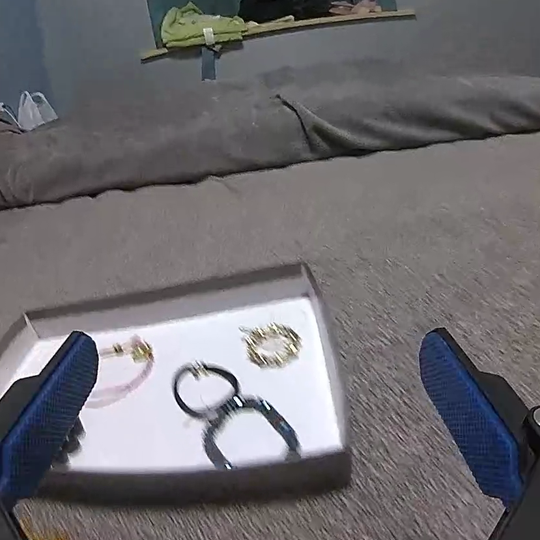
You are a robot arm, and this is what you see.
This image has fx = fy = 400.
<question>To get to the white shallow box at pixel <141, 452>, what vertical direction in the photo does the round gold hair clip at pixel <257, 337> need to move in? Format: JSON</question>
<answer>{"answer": "down"}</answer>
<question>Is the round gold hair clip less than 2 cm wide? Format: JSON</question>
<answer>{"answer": false}</answer>
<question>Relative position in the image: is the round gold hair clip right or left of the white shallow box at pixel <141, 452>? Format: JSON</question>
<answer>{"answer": "right"}</answer>
